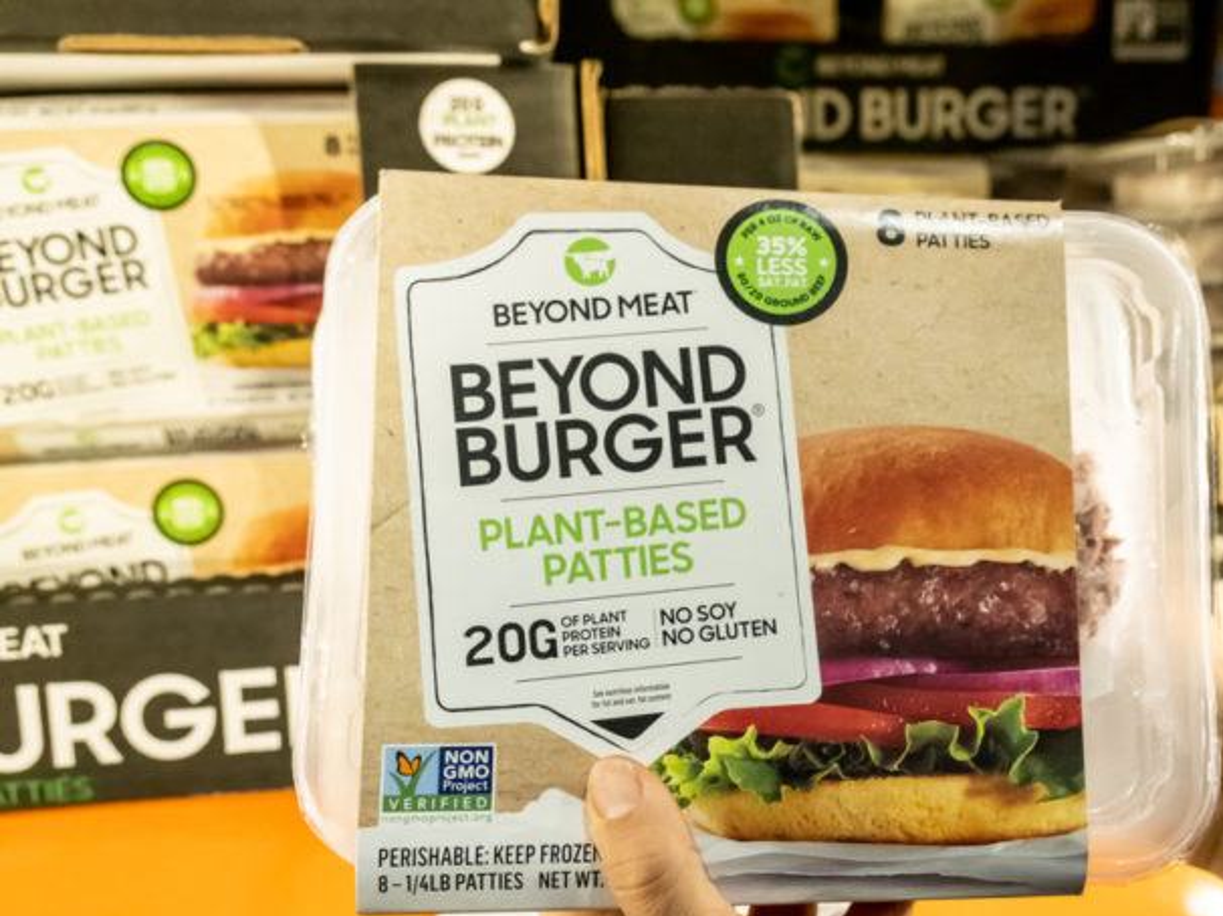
How wide should I open the fingers to get around the clear plastic container at [1108, 430]? Use mm. Just the number.
245

Quick one: is the package of plant-based patties at [755, 543] under 140 millimeters wide?
nope

